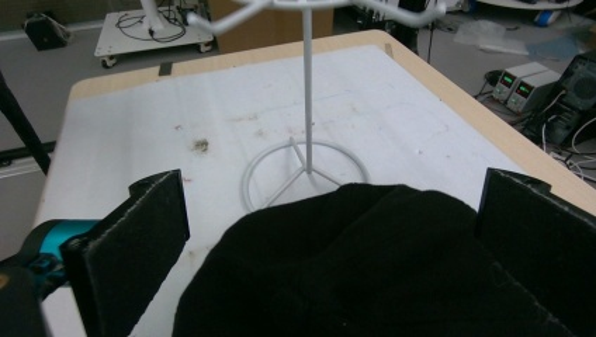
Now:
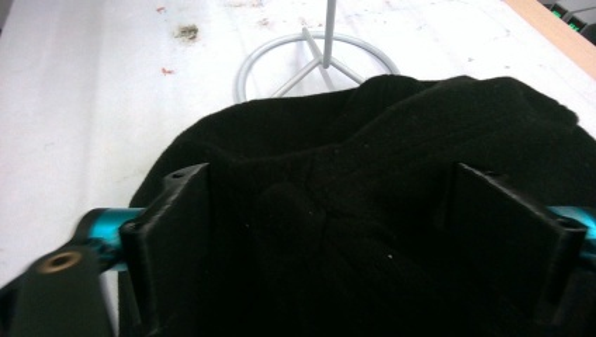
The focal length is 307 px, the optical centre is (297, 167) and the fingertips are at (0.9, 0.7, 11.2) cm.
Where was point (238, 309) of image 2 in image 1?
out of view
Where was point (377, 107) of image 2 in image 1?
[346, 212]
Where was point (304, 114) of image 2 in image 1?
[295, 218]
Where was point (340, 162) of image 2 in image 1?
[316, 271]
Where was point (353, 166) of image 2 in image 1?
[323, 273]
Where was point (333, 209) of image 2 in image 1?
[313, 300]
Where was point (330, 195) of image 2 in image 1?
[311, 292]
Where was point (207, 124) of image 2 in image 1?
[231, 237]
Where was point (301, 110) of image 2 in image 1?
[293, 215]
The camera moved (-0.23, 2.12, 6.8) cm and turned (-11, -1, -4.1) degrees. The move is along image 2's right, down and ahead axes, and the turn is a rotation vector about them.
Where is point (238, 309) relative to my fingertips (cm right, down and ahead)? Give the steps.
Match in image 1: out of view, so can't triangulate
Depth ≈ 10.6 cm
Right of the camera = (x - centre x) × depth / focal length = (238 - 297) × 10.6 / 307 = -2.0 cm
Down from the camera = (y - centre y) × depth / focal length = (309 - 167) × 10.6 / 307 = 4.9 cm
From the fingertips = (right, down, depth) - fingertips = (-2.0, 4.9, 10.6) - (0.9, 0.7, 11.2) = (-2.9, 4.2, -0.6) cm
If I closed now, would that point be between the fingertips? no
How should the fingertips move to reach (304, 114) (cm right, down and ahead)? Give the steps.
Match in image 1: (295, 218)
Lens distortion: small
With the camera's turn undone = (295, 218) rotated by (11, 1, 4.1) degrees = (299, 159)
Disparity in y = 159 - 114 = 45 px
Pixels from centre = 159 - 167 = -8 px
Depth = (focal length × move down - pixels from centre × move ahead) / disparity = (307 × 2.12 - (-8) × 6.8) / 45 = (650.84 - (-54.4)) / 45 = 705.24 / 45 = 15.7 cm
Right of the camera = (x - centre x) × depth / focal length = (304 - 297) × 15.7 / 307 = 0.4 cm
Down from the camera = (y - centre y) × depth / focal length = (114 - 167) × 15.7 / 307 = -2.7 cm
From the fingertips = (right, down, depth) - fingertips = (0.4, -2.7, 15.7) - (0.9, 0.7, 11.2) = (-0.5, -3.4, 4.5) cm
If I closed now, would that point be between the fingertips? no
